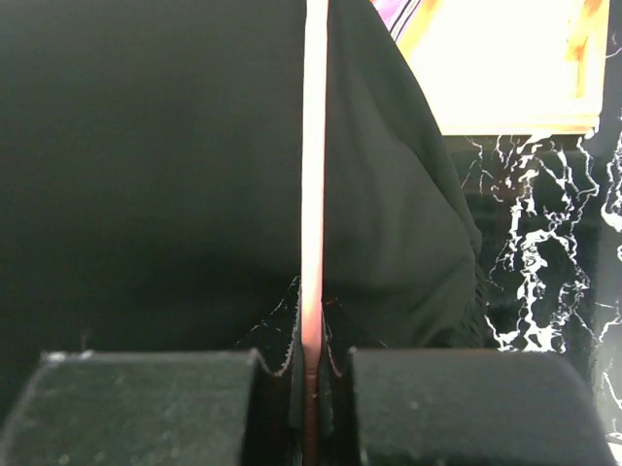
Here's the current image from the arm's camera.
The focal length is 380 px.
Input: How far into the scene is pixel (195, 198), counting from the camera? Give it in inches. Use a full sentence.
Output: The camera is separated from pixel (195, 198) by 5.6 in.
Input: Need the farther of pixel (596, 345) and pixel (515, 97) from the camera. Use a full sentence.
Output: Of the two, pixel (596, 345) and pixel (515, 97), the farther is pixel (515, 97).
Input: Give me the depth of pixel (231, 218). Give it in inches. Use a full sentence.
Output: The z-distance from the camera to pixel (231, 218) is 5.8 in.
Input: Measure pixel (515, 97) to pixel (560, 349), straight line. Give it in inches. Use a full sentence.
Output: The 3D distance between pixel (515, 97) and pixel (560, 349) comes to 12.3 in.
Input: Give me the range from the camera to pixel (487, 237). Give it in inches. Use a full sentence.
Output: From the viewpoint of this photo, pixel (487, 237) is 18.4 in away.
